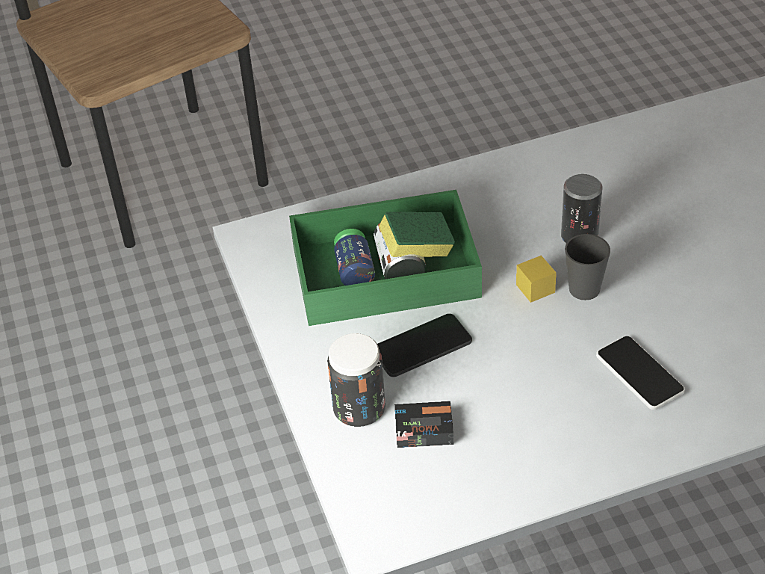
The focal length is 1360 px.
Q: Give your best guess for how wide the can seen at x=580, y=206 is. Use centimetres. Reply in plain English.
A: Measured across, the can seen at x=580, y=206 comes to 6 centimetres.
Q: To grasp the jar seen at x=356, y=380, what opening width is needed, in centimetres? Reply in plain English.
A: The span of the jar seen at x=356, y=380 from edge to edge is 8 centimetres.
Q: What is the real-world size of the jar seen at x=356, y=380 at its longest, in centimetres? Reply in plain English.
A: The actual length of the jar seen at x=356, y=380 is close to 15 centimetres.
